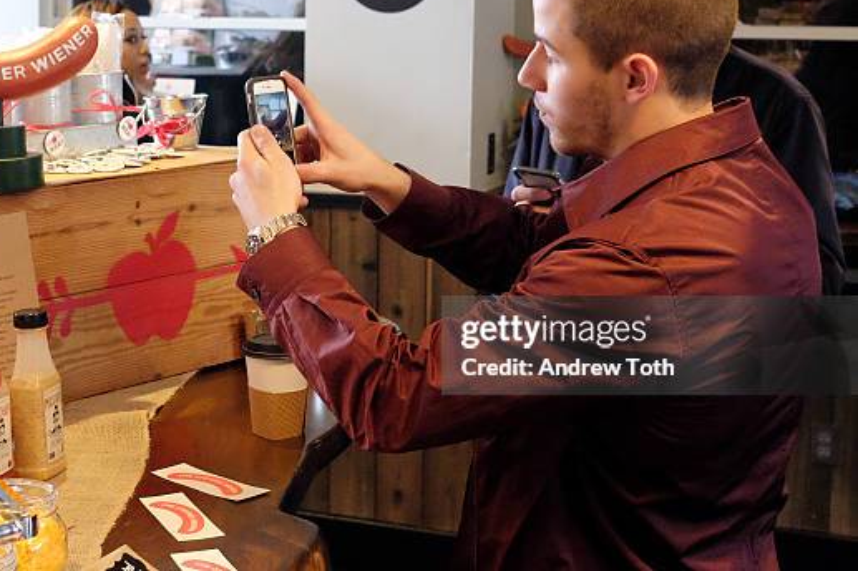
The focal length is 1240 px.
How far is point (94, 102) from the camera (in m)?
2.151
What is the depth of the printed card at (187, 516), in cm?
154.3
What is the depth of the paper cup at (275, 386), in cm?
184.3
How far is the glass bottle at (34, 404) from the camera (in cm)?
161.4
